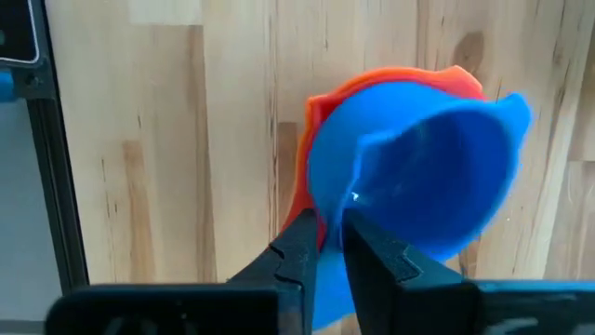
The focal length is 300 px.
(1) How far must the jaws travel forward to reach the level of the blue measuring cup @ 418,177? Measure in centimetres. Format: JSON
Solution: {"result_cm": 3.5}
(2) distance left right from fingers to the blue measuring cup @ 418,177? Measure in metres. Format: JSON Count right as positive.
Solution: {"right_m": 0.044}
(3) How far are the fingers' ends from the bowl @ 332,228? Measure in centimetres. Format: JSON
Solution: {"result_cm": 1.2}
